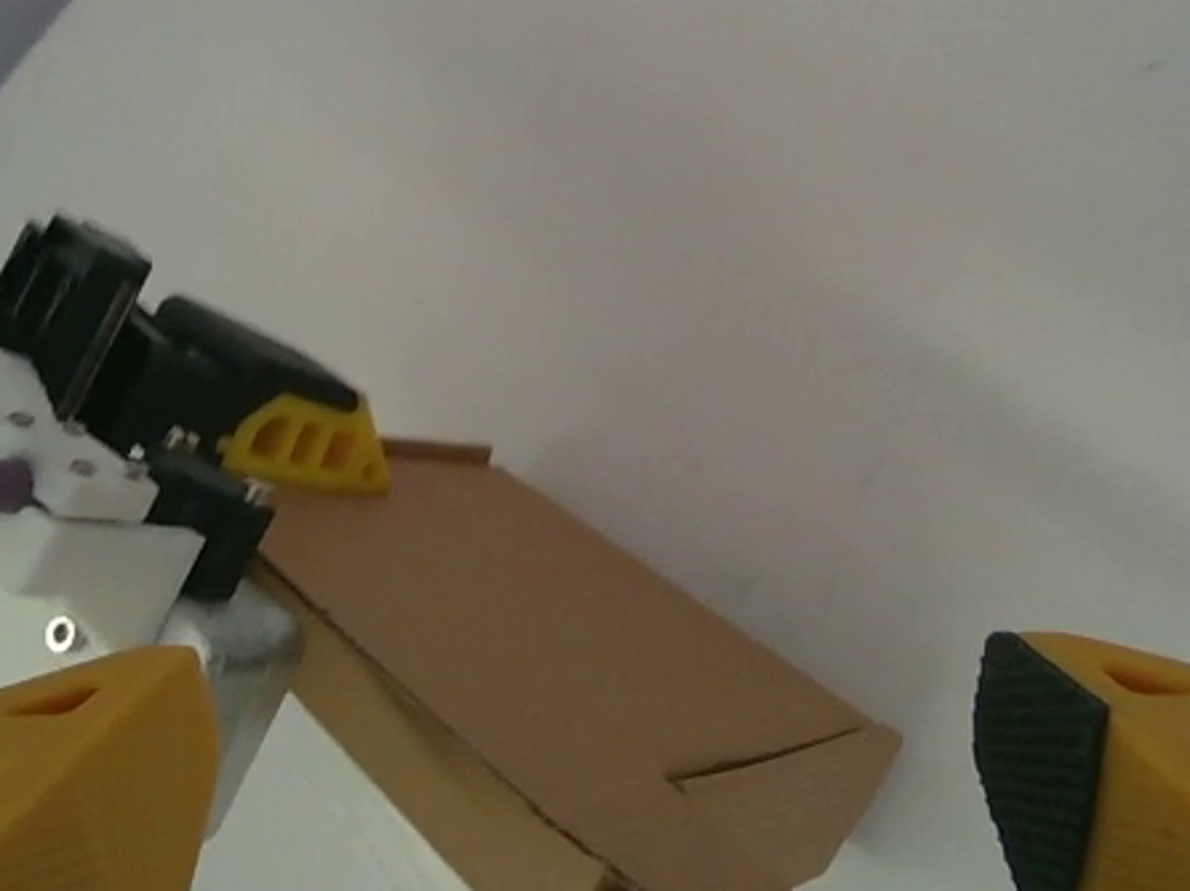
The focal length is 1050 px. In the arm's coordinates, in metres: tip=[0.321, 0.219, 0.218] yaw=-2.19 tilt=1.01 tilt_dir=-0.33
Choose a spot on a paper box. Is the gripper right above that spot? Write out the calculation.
Paper box: pixel (548, 638)
Going straight down, the gripper lands at: (952, 793)
Gap right in the picture ≈ -0.062 m
Gap up in the picture ≈ 0.027 m
Picture right, in the arm's axes = (cos(yaw), sin(yaw)) = (cos(-2.19), sin(-2.19)) = (-0.580, -0.814)
Picture up, in the arm's axes = (-sin(yaw), cos(yaw)) = (0.814, -0.580)
Move = gap right × picture right + gap up × picture up = -0.062 × (-0.580, -0.814) + 0.027 × (0.814, -0.580) = (0.058, 0.035) m
Target = tip + move = (0.321, 0.219) + (0.058, 0.035) = (0.379, 0.254) m
Distance to move = √(0.058² + 0.035²) = 0.068 m
Lined up (within 0.02 m)? 0.068 ≥ 0.02, so no
